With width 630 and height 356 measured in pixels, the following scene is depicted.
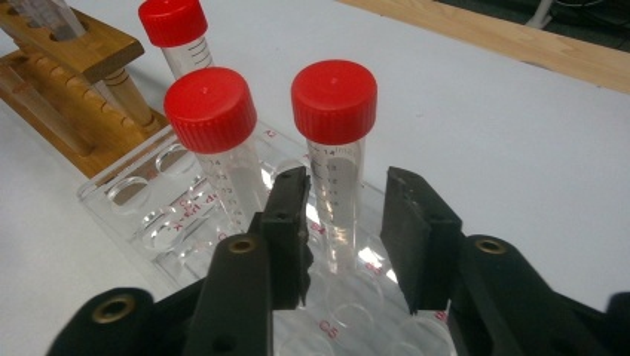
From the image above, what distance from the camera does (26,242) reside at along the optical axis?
0.204m

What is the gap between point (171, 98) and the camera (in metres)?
0.076

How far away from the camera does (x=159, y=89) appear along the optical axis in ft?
0.957

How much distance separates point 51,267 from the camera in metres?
0.192

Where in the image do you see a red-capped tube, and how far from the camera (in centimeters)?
[336,159], 7.2 centimeters

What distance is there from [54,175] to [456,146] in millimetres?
293

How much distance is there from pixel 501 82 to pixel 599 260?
0.496 ft

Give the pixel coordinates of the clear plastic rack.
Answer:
(141, 203)

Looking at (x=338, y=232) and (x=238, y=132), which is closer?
(x=238, y=132)

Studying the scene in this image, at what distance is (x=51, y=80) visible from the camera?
284 millimetres

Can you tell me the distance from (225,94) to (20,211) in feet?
0.770

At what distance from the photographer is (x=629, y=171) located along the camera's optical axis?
0.201 m

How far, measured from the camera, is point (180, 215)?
127mm

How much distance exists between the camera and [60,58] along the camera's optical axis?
0.172m

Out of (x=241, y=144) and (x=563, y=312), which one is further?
(x=241, y=144)

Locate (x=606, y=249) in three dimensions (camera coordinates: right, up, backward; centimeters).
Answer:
(15.8, -3.9, -17.3)

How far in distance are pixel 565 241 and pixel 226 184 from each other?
0.189 m

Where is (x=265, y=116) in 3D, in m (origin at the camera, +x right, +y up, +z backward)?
(-0.039, 0.049, -0.259)
